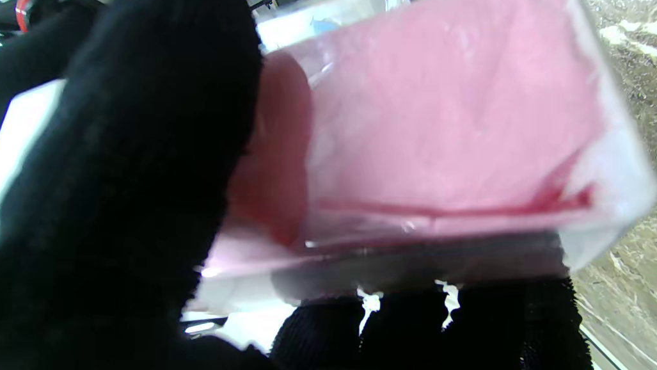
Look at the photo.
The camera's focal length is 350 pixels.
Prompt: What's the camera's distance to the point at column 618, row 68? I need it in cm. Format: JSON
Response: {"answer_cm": 18.4}

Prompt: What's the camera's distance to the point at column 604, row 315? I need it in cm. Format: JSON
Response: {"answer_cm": 34.9}

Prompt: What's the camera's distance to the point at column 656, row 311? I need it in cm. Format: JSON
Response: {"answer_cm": 26.4}

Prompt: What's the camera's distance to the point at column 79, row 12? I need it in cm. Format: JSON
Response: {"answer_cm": 20.1}

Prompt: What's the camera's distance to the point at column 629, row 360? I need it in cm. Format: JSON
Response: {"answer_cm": 35.4}

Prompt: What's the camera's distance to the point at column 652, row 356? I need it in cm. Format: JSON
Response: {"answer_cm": 30.4}

